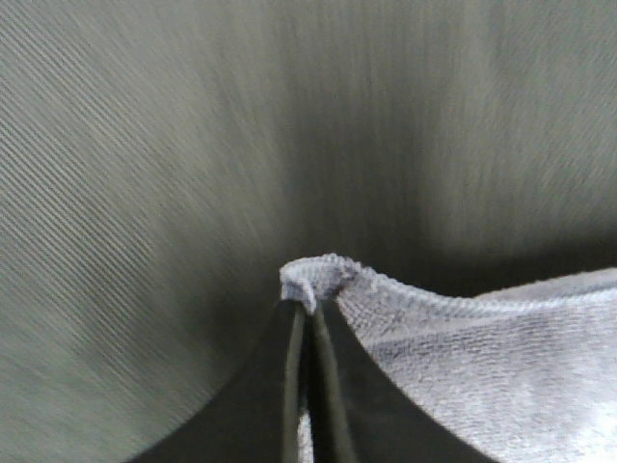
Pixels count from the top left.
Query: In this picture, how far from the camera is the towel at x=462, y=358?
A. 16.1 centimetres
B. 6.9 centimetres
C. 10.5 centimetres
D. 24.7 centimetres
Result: A
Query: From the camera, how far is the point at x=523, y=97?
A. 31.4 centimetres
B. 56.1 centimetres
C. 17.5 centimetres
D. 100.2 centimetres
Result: C
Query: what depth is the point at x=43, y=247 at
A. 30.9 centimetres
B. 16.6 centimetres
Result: B
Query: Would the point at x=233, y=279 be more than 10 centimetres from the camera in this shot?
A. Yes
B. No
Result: A
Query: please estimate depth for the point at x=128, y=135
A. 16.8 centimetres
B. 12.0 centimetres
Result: A
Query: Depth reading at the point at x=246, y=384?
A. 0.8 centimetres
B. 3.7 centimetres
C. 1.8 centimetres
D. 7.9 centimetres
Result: D
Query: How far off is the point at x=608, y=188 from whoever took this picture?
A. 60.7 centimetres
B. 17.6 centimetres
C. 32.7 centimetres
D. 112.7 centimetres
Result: B
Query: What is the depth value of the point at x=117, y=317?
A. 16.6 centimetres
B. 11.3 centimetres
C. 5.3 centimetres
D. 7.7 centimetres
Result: A
